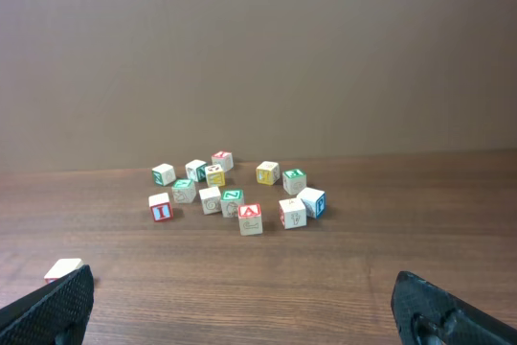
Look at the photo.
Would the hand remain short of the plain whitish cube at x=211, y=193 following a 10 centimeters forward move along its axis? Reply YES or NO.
YES.
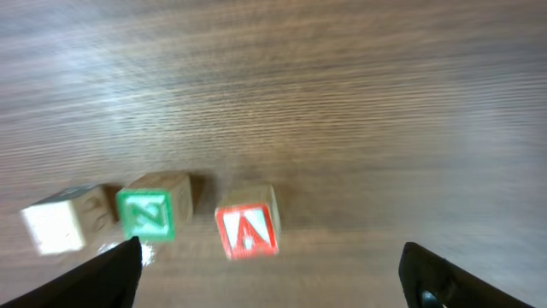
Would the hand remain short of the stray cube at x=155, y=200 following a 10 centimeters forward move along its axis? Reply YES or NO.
NO.
